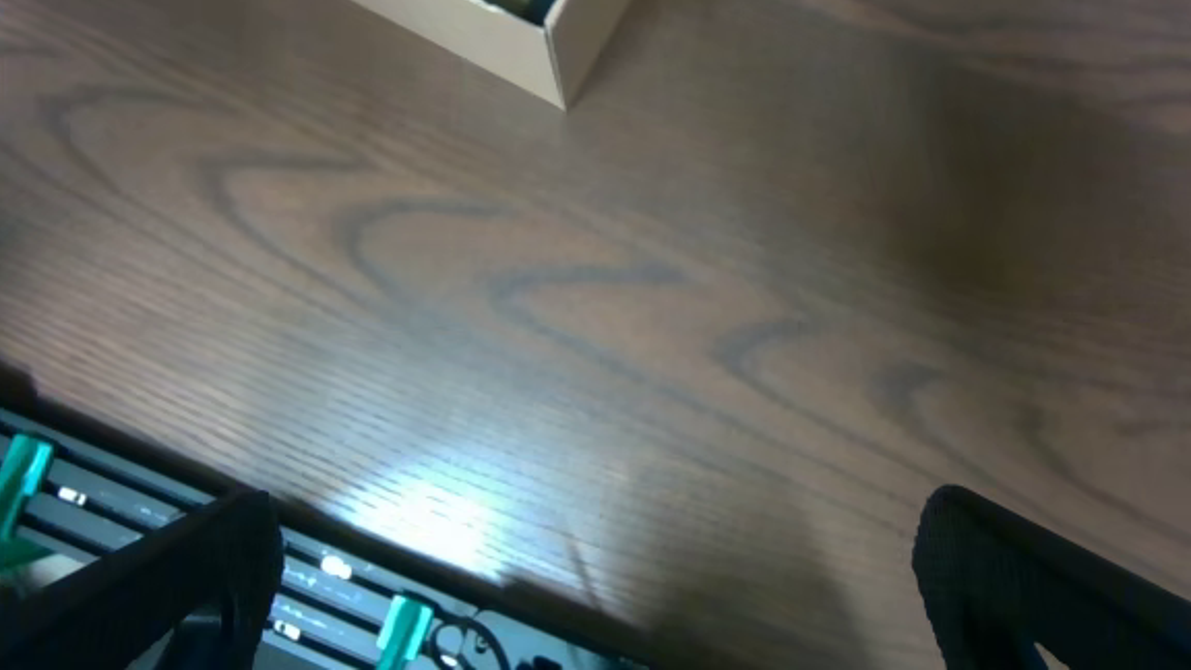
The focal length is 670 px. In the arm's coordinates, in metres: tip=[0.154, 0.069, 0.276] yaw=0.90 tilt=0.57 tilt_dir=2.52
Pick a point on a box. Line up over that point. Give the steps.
Box: pixel (542, 56)
Where the gripper would land: (612, 429)
Gap right in the image ≈ -0.035 m
Gap up in the image ≈ 0.191 m
Image right, in the arm's axes = (cos(yaw), sin(yaw)) = (cos(0.90), sin(0.90)) = (0.622, 0.783)
Image up, in the arm's axes = (-sin(yaw), cos(yaw)) = (-0.783, 0.622)
Move = gap right * image right + gap up * image up = -0.035 * (0.622, 0.783) + 0.191 * (-0.783, 0.622) = (-0.171, 0.091) m
Target = tip + move = (0.154, 0.069) + (-0.171, 0.091) = (-0.017, 0.160) m
Length of the move = sqrt((-0.171)^2 + 0.091^2) = 0.194 m
Already lined up (within 0.02 m)? 0.194 >= 0.02, so no
